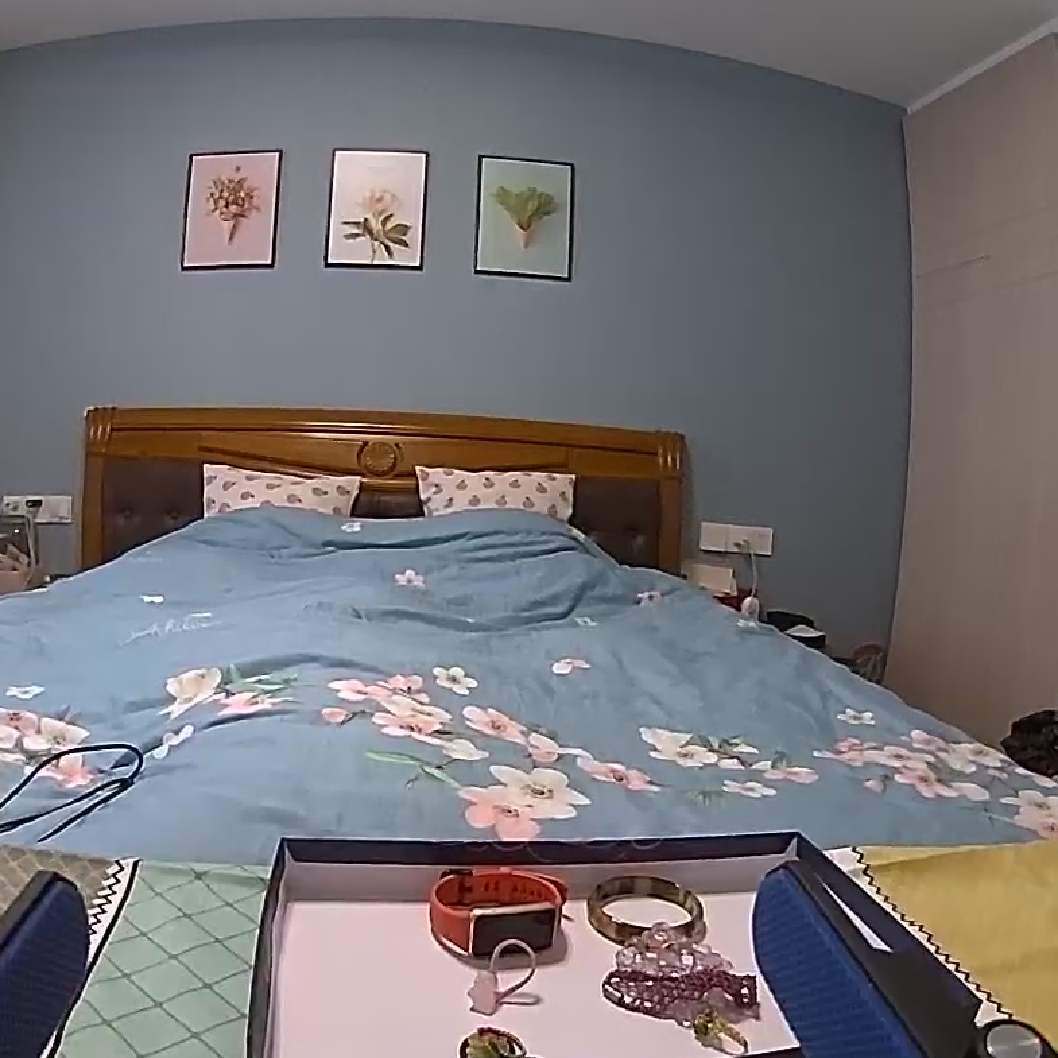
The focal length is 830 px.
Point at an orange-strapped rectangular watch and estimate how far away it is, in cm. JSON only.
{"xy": [499, 911], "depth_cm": 36.8}
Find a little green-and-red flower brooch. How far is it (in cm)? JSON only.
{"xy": [499, 1051], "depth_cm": 29.4}
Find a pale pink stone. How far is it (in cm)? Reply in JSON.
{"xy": [503, 979], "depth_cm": 35.5}
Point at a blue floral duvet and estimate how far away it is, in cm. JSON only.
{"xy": [303, 662], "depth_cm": 103.3}
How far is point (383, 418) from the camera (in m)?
2.406
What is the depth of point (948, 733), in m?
1.023
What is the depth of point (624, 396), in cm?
242.8
